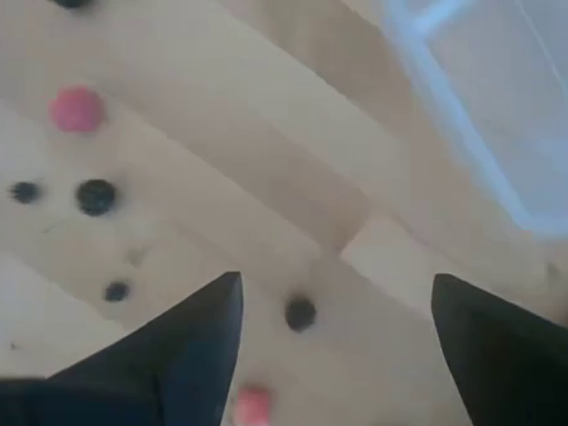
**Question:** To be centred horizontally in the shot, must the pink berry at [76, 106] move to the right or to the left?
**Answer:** right

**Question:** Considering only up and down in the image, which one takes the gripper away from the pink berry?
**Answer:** down

